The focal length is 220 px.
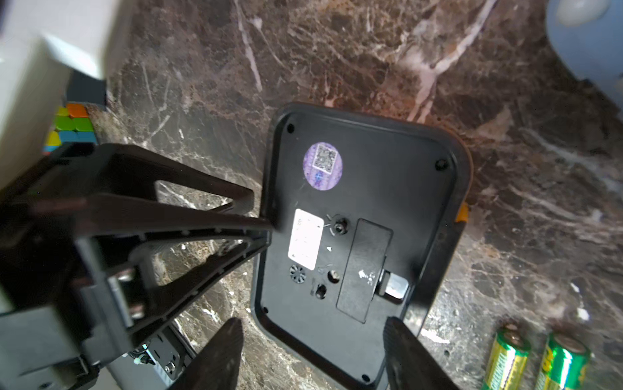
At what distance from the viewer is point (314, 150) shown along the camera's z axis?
0.389 ft

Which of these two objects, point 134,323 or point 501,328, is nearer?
point 134,323

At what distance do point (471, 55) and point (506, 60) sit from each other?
0.01 m

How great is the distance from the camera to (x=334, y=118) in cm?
10.8

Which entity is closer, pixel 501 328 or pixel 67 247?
pixel 67 247

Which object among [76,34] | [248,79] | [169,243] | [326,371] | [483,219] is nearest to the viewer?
[76,34]

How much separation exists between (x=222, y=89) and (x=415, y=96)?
15.1 centimetres

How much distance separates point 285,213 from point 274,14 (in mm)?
127

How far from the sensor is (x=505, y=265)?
0.12 m

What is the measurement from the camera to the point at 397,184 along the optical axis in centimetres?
10.2

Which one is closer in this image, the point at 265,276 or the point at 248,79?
the point at 265,276

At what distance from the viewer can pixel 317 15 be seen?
5.55 inches

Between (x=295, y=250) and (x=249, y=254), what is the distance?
0.03 metres

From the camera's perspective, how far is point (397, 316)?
0.11 metres

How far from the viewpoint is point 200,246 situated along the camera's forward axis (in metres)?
0.25

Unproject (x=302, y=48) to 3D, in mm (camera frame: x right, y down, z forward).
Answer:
(-6, -90, 150)

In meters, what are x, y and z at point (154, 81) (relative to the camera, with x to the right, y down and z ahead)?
(-0.161, -0.109, 0.231)

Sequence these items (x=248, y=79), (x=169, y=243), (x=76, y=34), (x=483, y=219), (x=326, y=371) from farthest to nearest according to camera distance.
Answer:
(x=248, y=79), (x=326, y=371), (x=483, y=219), (x=169, y=243), (x=76, y=34)

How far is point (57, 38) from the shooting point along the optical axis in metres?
0.07

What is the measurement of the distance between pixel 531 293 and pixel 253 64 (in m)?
0.22

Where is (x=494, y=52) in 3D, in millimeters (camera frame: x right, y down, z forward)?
(86, -62, 106)

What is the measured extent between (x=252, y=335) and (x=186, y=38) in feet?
0.89

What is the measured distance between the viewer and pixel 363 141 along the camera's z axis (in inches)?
4.14
